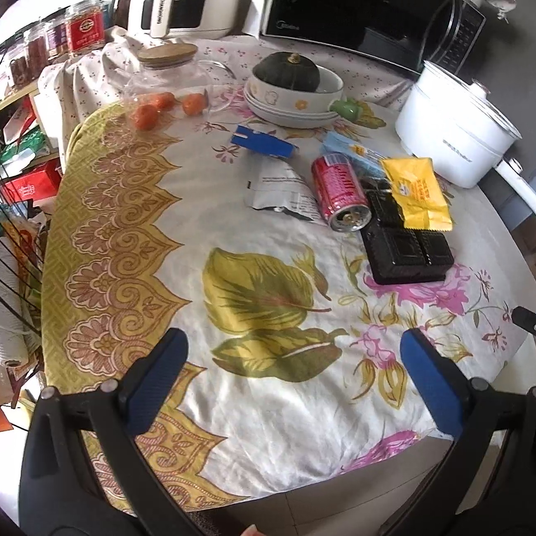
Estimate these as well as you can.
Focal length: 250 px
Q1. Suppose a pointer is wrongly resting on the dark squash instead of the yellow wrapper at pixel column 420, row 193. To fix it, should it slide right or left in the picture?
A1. Right.

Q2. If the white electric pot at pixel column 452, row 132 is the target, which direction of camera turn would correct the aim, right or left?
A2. Right.

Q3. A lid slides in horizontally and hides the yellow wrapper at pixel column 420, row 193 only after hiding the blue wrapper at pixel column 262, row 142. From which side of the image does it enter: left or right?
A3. Left.

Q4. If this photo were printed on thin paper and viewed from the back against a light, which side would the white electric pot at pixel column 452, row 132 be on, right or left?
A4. Left.

